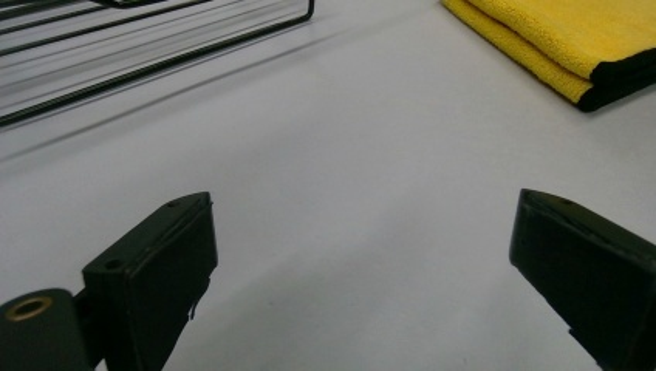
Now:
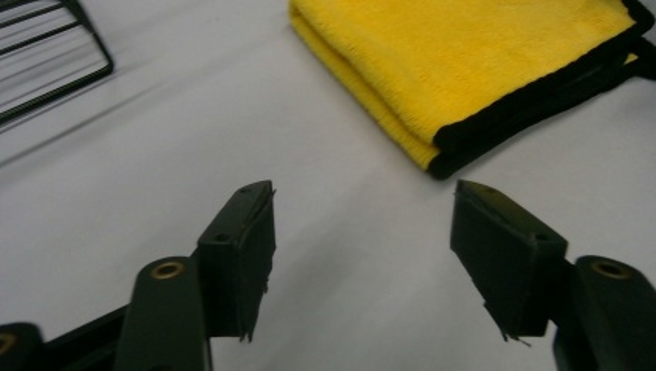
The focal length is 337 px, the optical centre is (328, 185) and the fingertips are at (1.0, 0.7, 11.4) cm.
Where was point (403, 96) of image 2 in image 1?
[562, 42]
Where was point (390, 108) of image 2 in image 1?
[545, 55]
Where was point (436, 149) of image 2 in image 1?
[589, 83]
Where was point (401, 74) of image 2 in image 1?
[560, 26]
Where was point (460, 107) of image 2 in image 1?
[619, 48]
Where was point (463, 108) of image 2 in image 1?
[622, 50]
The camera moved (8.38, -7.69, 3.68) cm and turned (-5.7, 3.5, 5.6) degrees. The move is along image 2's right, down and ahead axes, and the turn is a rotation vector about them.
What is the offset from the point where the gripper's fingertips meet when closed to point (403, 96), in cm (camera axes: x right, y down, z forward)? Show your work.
Match in image 1: (562, 42)
Lens distortion: small
Corrected for the turn = (562, 42) rotated by (5.7, -3.5, -5.6) degrees = (527, -15)
Parallax in x = 527 - 403 = 124 px
Pixels from centre = 527 - 328 = 199 px
Depth = (focal length · move right - pixels from centre · move ahead) / parallax = (337 · 8.38 - 199 · 3.68) / 124 = (2824.06 - 732.32) / 124 = 2091.74 / 124 = 16.9 cm
Right of the camera = (x - centre x) · depth / focal length = (403 - 328) · 16.9 / 337 = 3.8 cm
Down from the camera = (y - centre y) · depth / focal length = (96 - 185) · 16.9 / 337 = -4.5 cm
Offset = (right, down, depth) - fingertips = (3.8, -4.5, 16.9) - (1.0, 0.7, 11.4) = (2.8, -5.2, 5.5) cm
Between the fingers? no
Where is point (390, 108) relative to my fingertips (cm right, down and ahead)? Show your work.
Match in image 1: (545, 55)
Lens distortion: small
Corrected for the turn = (545, 55) rotated by (5.7, -3.5, -5.6) degrees = (511, 0)
Parallax in x = 511 - 390 = 121 px
Pixels from centre = 511 - 328 = 183 px
Depth = (focal length · move right - pixels from centre · move ahead) / parallax = (337 · 8.38 - 183 · 3.68) / 121 = (2824.06 - 673.44) / 121 = 2150.62 / 121 = 17.8 cm
Right of the camera = (x - centre x) · depth / focal length = (390 - 328) · 17.8 / 337 = 3.3 cm
Down from the camera = (y - centre y) · depth / focal length = (108 - 185) · 17.8 / 337 = -4.1 cm
Offset = (right, down, depth) - fingertips = (3.3, -4.1, 17.8) - (1.0, 0.7, 11.4) = (2.3, -4.8, 6.4) cm
Between the fingers? no
